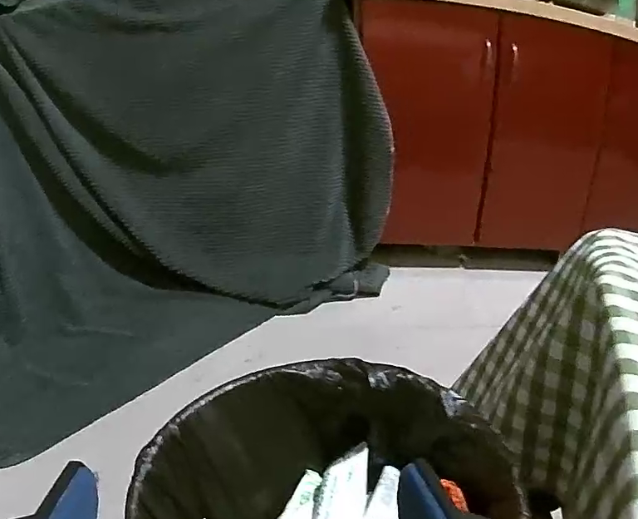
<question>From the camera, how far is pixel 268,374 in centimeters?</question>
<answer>Close to 33.2 cm.</answer>
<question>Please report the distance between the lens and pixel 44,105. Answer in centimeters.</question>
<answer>107.5 cm or so.</answer>
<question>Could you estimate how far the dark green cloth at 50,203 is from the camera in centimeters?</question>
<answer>Somewhere near 116.8 cm.</answer>
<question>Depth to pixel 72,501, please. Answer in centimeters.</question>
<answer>Somewhere near 8.9 cm.</answer>
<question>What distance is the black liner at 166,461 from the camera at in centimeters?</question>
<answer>It's roughly 27.3 cm from the lens.</answer>
